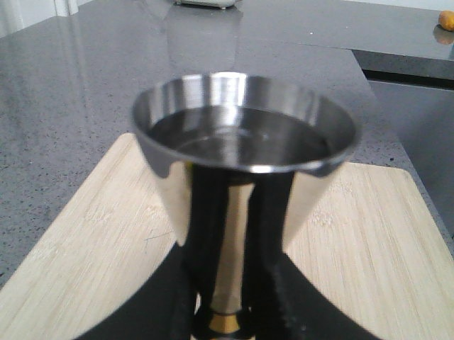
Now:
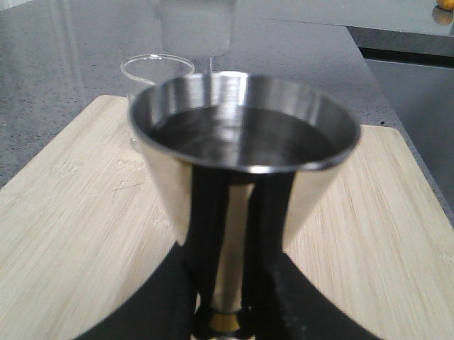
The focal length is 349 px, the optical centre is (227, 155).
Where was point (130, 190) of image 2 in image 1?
[161, 240]
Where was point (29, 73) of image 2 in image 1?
[49, 104]
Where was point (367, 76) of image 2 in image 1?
[374, 107]
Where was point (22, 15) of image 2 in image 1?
[35, 38]
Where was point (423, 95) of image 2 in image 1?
[425, 116]
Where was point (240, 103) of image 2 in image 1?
moved
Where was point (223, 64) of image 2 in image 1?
hidden
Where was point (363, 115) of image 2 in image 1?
[373, 151]
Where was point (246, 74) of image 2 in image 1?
moved
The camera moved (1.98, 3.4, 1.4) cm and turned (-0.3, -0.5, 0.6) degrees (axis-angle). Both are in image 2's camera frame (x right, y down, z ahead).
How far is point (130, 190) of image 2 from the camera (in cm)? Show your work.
Match in image 1: (161, 240)
Lens distortion: small
With the camera's turn undone = (161, 240) rotated by (0.3, 0.5, -0.6) degrees = (165, 239)
Shift in y = 239 - 190 = 49 px
Pixels from centre = 239 - 155 = 84 px
Depth = (focal length * move down - pixels from centre * move ahead) / shift = (349 * 3.4 - 84 * 1.4) / 49 = (1186.6 - 117.6) / 49 = 1069 / 49 = 21.8 cm
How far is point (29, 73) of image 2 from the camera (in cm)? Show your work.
Match in image 1: (49, 104)
Lens distortion: small
With the camera's turn undone = (49, 104) rotated by (0.3, 0.5, -0.6) degrees = (52, 104)
Shift in y = 104 - 73 = 31 px
Pixels from centre = 104 - 155 = -51 px
Depth = (focal length * move down - pixels from centre * move ahead) / shift = (349 * 3.4 - (-51) * 1.4) / 31 = (1186.6 - (-71.4)) / 31 = 1258 / 31 = 40.6 cm
